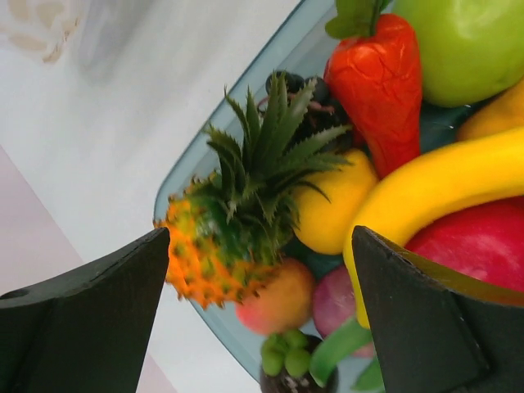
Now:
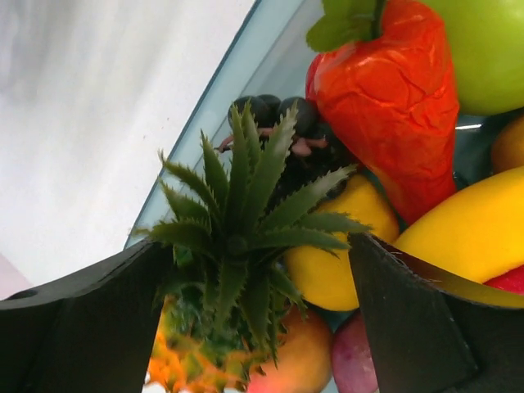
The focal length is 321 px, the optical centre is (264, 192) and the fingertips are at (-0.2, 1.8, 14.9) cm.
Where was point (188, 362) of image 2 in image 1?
[205, 263]
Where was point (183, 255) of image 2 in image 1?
[217, 178]
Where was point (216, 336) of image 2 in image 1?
[230, 244]
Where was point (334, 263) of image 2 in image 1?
[326, 208]
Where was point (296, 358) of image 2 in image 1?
[284, 294]
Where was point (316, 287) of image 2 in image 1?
[308, 228]
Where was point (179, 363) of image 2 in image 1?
[198, 263]
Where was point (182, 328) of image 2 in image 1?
[206, 233]
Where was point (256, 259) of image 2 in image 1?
[271, 186]
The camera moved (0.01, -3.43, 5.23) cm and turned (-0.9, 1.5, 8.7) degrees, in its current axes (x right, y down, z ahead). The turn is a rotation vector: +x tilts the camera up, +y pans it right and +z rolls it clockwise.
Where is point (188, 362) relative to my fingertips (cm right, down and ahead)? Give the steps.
Same point in image 1: (205, 263)
Lens distortion: small
Corrected for the turn = (205, 263) rotated by (0.9, -1.5, -8.7) degrees = (208, 267)
Parallax in y = 267 - 362 = -95 px
Pixels from centre = 267 - 192 = 75 px
Depth = (focal length × move down - pixels from centre × move ahead) / parallax = (321 × (-3.43) - 75 × 5.23) / (-95) = (-1101.03 - 392.25) / (-95) = -1493.28 / (-95) = 15.7 cm
Right of the camera = (x - centre x) × depth / focal length = (188 - 264) × 15.7 / 321 = -3.7 cm
Down from the camera = (y - centre y) × depth / focal length = (362 - 192) × 15.7 / 321 = 8.3 cm
From the fingertips = (right, down, depth) - fingertips = (-3.7, 8.3, 15.7) - (-0.2, 1.8, 14.9) = (-3.5, 6.5, 0.8) cm
Between the fingers? no
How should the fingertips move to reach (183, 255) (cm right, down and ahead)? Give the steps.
Same point in image 1: (217, 178)
Lens distortion: small
Corrected for the turn = (217, 178) rotated by (0.9, -1.5, -8.7) degrees = (206, 181)
Parallax in y = 181 - 255 = -74 px
Pixels from centre = 181 - 192 = -11 px
Depth = (focal length × move down - pixels from centre × move ahead) / parallax = (321 × (-3.43) - (-11) × 5.23) / (-74) = (-1101.03 - (-57.53)) / (-74) = -1043.5 / (-74) = 14.1 cm
Right of the camera = (x - centre x) × depth / focal length = (183 - 264) × 14.1 / 321 = -3.6 cm
Down from the camera = (y - centre y) × depth / focal length = (255 - 192) × 14.1 / 321 = 2.8 cm
From the fingertips = (right, down, depth) - fingertips = (-3.6, 2.8, 14.1) - (-0.2, 1.8, 14.9) = (-3.4, 1.0, -0.8) cm
Between the fingers? maybe
